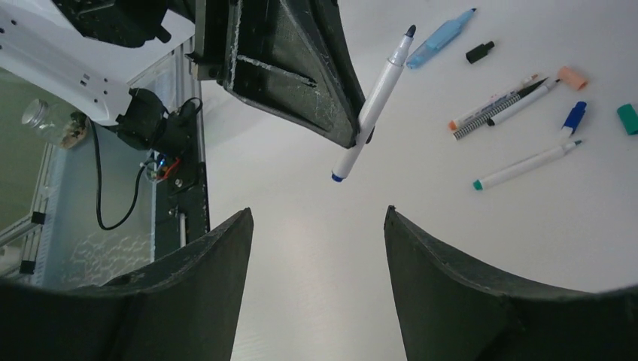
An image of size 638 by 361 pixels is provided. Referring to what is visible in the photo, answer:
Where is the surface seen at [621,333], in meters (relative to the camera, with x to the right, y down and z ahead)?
(0.035, 0.018, 0.037)

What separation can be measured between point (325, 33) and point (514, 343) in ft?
0.515

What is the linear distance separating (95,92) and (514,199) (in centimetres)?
56.0

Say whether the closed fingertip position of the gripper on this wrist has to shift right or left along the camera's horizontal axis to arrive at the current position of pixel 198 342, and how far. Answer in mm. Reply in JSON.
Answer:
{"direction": "left", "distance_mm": 30}

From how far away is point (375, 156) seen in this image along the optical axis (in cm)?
43.9

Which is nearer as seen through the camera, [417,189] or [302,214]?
[417,189]

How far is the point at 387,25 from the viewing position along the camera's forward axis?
20.00 inches

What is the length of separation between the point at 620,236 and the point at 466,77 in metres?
0.239

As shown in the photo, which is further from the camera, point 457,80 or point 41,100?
point 41,100

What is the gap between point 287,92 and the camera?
0.583ft

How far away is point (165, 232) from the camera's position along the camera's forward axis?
56.6cm

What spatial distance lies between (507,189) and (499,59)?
0.173 meters

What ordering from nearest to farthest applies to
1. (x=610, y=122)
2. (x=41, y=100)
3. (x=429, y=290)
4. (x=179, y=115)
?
1. (x=429, y=290)
2. (x=610, y=122)
3. (x=179, y=115)
4. (x=41, y=100)

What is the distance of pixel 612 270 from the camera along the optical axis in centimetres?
28.9

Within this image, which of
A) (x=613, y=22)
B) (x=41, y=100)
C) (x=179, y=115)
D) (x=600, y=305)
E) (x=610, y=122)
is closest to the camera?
(x=600, y=305)

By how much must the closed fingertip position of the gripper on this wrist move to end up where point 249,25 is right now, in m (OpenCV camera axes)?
(-0.036, -0.098, 0.019)

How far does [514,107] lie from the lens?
370mm

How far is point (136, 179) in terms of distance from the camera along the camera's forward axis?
659 mm

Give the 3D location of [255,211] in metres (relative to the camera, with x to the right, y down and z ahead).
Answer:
(-0.102, 0.048, 0.499)

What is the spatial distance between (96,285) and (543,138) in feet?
2.442

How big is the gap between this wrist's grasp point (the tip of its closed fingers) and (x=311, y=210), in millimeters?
306

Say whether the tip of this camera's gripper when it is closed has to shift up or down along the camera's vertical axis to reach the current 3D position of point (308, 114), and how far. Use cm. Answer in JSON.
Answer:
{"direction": "up", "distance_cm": 5.2}

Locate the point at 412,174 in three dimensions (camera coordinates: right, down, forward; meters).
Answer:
(0.114, -0.008, 0.405)

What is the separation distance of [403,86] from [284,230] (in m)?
0.265

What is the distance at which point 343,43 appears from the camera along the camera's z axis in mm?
171

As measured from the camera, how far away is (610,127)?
0.328m

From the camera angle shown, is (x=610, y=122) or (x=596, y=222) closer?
(x=596, y=222)
